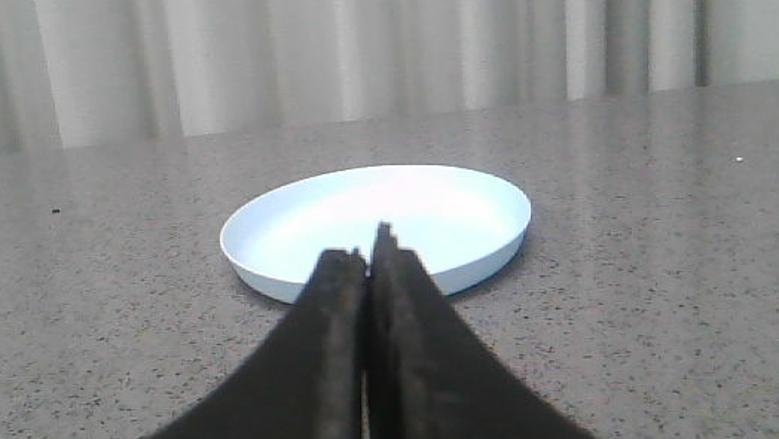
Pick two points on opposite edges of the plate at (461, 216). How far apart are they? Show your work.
Physical size ~ 17.6 cm
Opposite edges: (220, 239), (526, 224)
Size in pixels = sqrt((526 - 220)**2 + (239 - 224)**2) = 306 px
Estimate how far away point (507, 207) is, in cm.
44.7
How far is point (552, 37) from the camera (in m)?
0.756
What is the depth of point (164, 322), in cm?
37.5
